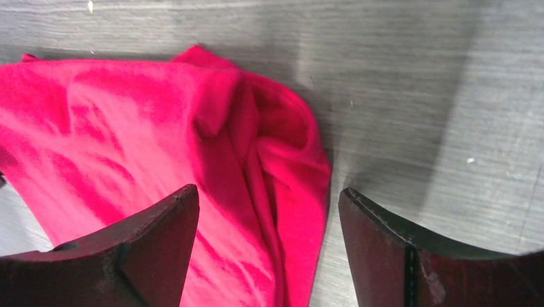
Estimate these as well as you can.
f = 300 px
more distant of the spot at pixel column 354, row 21 / the spot at pixel column 315, row 117 ... The spot at pixel column 315, row 117
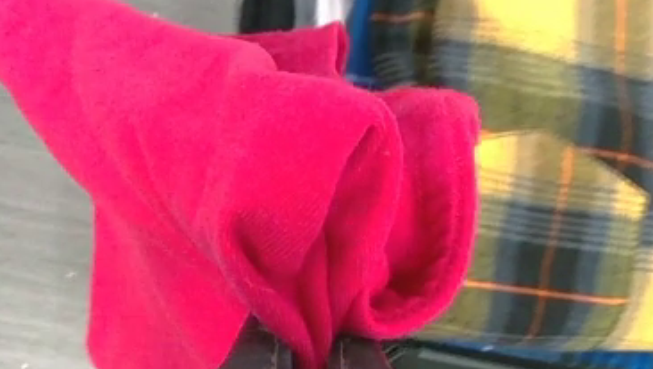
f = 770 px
more distant of the spot at pixel column 332, row 237 / the spot at pixel column 220, row 66 ... The spot at pixel column 220, row 66
